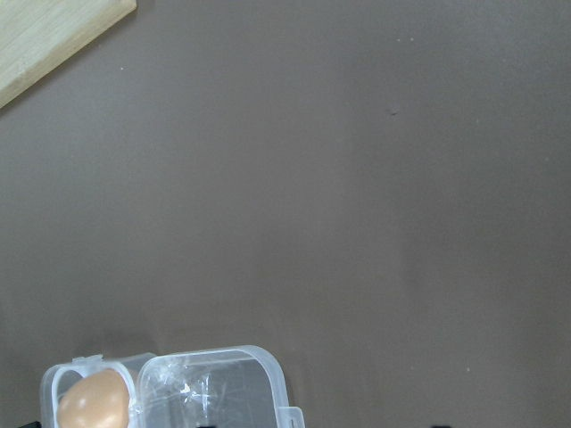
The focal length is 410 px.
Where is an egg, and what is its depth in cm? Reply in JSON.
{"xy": [95, 403], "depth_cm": 26.1}
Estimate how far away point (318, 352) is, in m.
0.246
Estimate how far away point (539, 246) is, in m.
0.194
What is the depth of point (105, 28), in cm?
35.6
